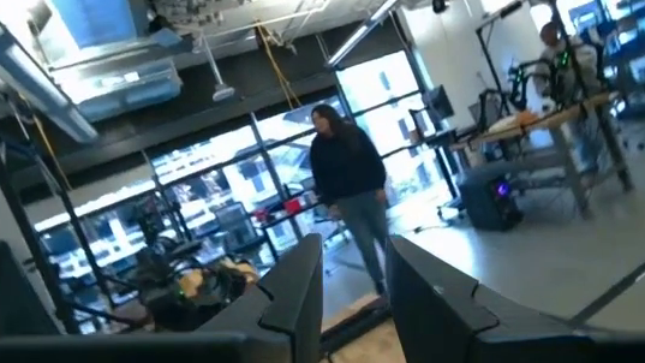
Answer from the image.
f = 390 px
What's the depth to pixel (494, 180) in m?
3.74m

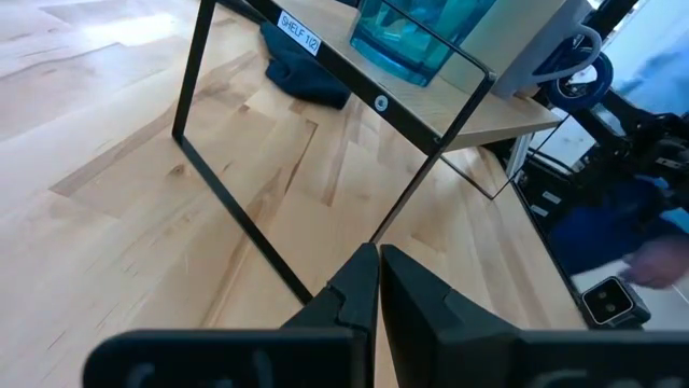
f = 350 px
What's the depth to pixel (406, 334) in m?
0.07m

